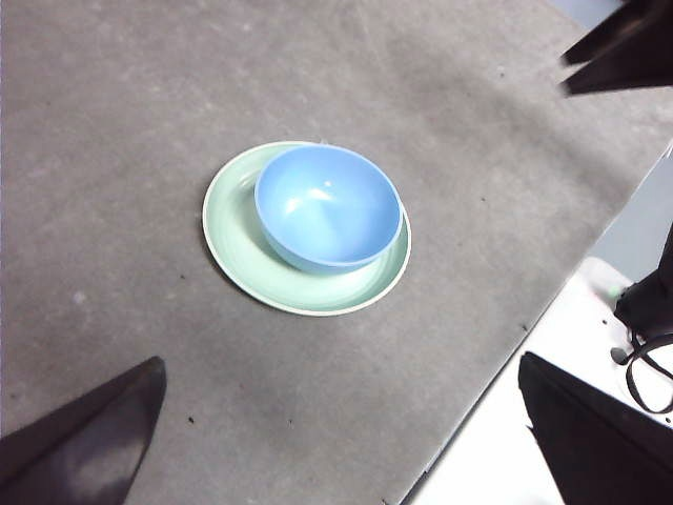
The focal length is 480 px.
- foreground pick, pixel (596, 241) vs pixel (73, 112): Pixel (73, 112)
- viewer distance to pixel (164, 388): 0.123m
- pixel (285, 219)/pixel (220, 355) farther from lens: Pixel (285, 219)
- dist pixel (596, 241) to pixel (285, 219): 0.370m
